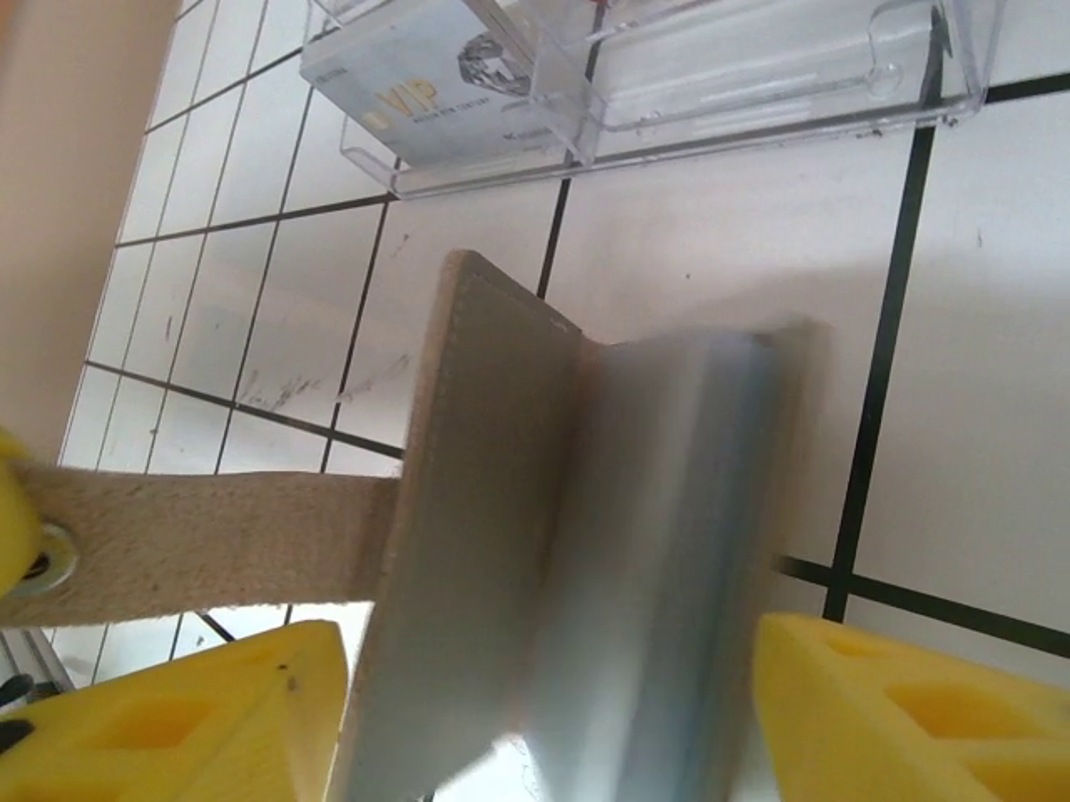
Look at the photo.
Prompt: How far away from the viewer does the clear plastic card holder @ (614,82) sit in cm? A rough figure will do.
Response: about 20cm

